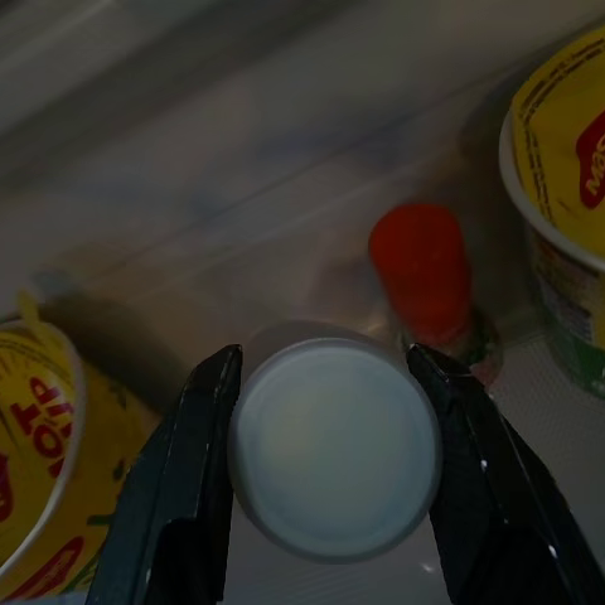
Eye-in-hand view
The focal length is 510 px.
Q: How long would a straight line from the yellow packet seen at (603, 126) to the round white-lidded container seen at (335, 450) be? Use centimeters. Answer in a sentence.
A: The distance from the yellow packet seen at (603, 126) to the round white-lidded container seen at (335, 450) is 12.6 cm.
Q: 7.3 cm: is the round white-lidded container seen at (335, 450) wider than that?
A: no
